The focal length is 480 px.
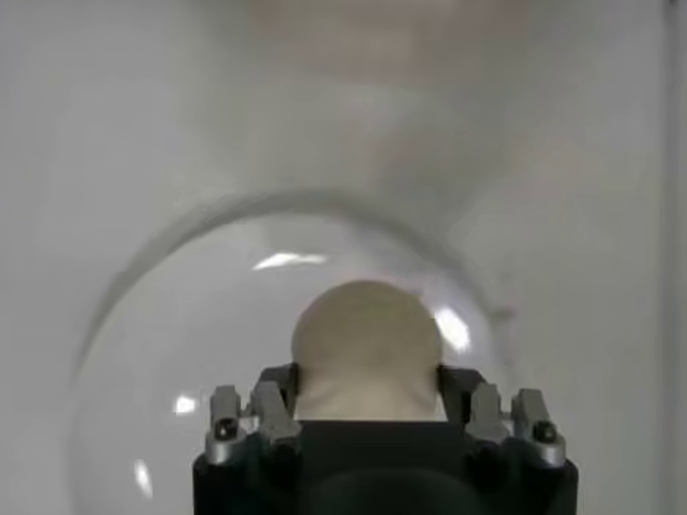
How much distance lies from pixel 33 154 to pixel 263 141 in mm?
184

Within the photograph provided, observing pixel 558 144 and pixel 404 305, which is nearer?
pixel 404 305

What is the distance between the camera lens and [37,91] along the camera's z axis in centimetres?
39.1

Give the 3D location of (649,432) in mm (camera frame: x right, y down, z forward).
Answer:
(245, 139, 378)

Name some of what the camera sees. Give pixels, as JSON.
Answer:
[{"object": "bun", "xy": [366, 347]}]

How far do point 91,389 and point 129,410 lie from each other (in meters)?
0.033

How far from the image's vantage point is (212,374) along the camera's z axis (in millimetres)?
390

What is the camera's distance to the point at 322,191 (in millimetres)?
423

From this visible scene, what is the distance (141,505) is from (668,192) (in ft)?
1.657

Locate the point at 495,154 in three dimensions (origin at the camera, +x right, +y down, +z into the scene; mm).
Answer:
(133, -90, 421)

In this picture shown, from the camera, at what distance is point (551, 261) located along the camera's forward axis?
1.374 feet

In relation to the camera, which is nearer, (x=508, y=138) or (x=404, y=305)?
(x=404, y=305)

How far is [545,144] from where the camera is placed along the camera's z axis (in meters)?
0.420

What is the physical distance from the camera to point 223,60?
404 millimetres

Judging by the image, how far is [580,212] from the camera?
1.366ft

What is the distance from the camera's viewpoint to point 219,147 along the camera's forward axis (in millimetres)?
411

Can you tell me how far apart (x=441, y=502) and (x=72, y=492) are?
0.355 metres

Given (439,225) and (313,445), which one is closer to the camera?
(313,445)
